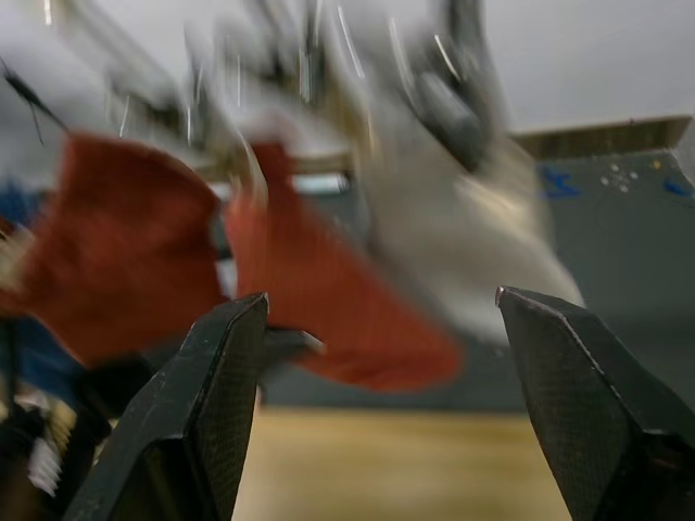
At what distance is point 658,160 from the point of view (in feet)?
3.228

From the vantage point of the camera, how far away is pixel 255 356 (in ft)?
0.309

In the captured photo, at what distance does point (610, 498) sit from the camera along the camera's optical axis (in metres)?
0.061

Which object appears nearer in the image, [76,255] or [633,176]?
[76,255]

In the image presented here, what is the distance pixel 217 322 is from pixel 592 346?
0.066m

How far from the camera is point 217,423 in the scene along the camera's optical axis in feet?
0.220

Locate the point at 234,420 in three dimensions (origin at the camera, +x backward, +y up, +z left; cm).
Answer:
(-7.4, -2.9, 2.0)

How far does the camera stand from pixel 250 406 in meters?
0.087

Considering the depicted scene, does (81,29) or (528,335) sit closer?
(528,335)

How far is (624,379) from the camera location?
64mm

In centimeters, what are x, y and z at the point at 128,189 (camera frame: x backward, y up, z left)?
(-16.1, 2.5, 8.3)

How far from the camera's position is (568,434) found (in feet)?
0.234

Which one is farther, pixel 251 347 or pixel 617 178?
pixel 617 178

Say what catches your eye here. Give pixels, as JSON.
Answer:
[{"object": "light grey sock", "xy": [468, 232]}]

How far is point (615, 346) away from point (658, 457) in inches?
0.72

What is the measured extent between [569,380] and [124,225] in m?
0.158

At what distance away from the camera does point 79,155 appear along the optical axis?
14.3 cm

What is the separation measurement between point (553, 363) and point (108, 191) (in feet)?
0.508
